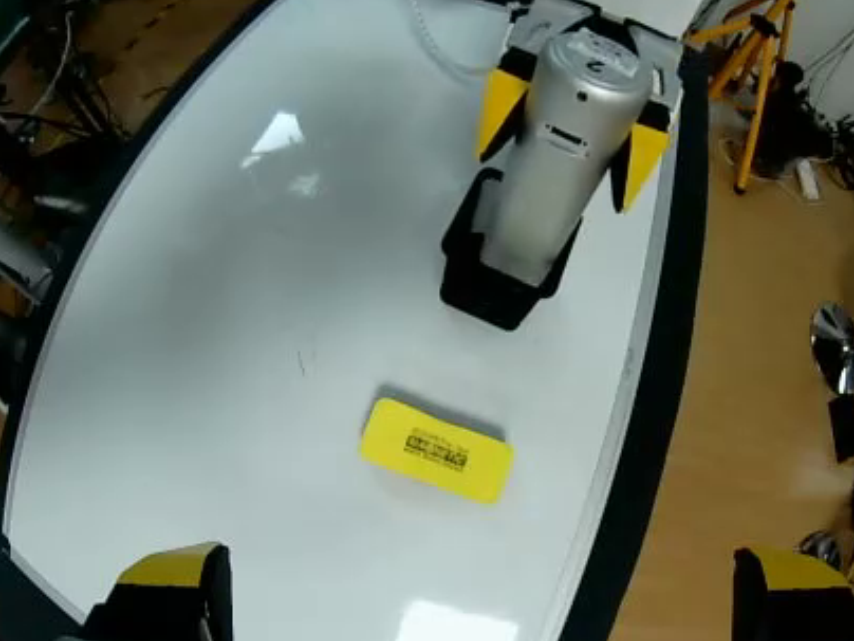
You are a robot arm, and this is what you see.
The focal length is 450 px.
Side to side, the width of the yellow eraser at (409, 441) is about 1.8in.
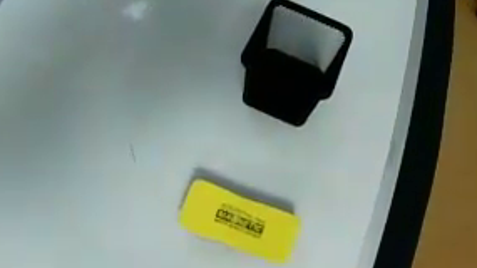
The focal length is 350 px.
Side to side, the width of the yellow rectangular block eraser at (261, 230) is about 1.8in.
